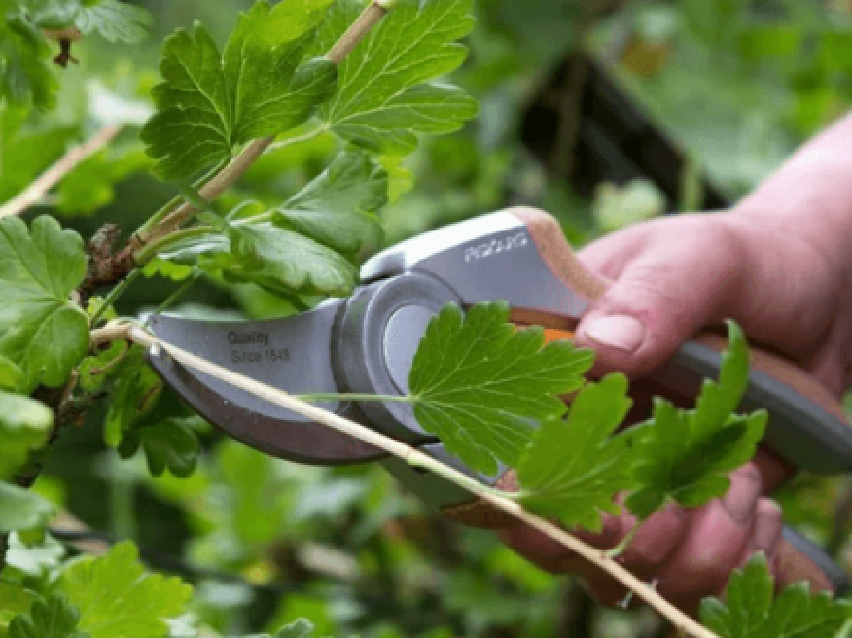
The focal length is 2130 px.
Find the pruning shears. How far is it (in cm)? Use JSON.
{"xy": [399, 325], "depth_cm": 61.7}
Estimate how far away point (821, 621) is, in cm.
54.8
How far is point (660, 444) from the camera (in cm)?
51.6
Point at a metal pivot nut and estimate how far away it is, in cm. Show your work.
Location: (388, 345)
Opposite edges: (374, 425), (401, 275)
Size in the image = √((401 - 374)² + (425 - 275)²) = 152 px
Actual size ≈ 4.4 cm
Depth = focal length × actual size / size in the image = 2130 × 4.4 / 152 = 61.7 cm
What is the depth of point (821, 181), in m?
0.865
